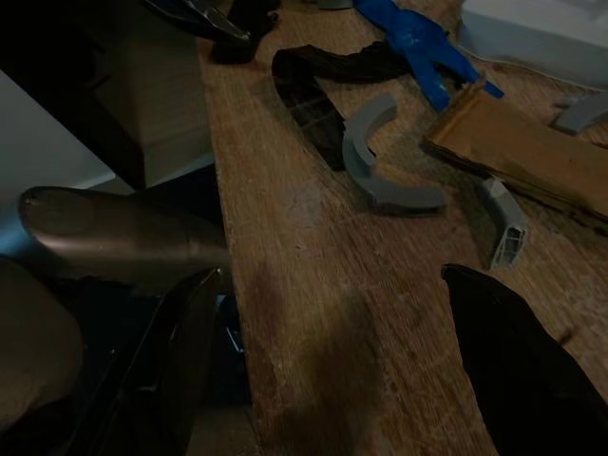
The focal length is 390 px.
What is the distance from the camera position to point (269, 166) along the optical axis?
200 millimetres

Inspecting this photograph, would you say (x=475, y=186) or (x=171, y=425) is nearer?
(x=171, y=425)

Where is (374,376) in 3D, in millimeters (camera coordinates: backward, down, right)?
(-147, 59, 27)

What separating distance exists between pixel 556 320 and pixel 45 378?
0.271 m

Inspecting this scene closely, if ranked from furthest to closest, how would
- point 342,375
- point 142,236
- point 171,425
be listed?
point 142,236, point 342,375, point 171,425

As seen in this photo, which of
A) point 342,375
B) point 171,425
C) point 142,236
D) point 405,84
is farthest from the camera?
point 142,236

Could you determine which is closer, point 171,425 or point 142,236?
point 171,425

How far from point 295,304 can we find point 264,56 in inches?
6.24

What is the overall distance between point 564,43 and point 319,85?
0.119m

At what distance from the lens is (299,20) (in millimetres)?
249

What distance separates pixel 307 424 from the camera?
144mm

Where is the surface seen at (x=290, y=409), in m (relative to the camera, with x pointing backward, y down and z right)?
(-0.147, 0.072, -0.005)

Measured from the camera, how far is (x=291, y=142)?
0.205 metres

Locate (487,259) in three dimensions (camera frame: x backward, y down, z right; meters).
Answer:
(-0.162, 0.016, 0.078)

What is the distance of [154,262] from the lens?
360 mm

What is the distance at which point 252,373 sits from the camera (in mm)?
156

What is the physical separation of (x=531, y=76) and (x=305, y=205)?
0.135m

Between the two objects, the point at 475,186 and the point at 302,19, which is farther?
the point at 302,19

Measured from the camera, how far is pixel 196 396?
88mm

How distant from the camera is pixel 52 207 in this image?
304 millimetres

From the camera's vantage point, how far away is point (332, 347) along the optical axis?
156 mm

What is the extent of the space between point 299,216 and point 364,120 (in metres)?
0.055

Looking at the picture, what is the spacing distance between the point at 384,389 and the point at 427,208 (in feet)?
0.251
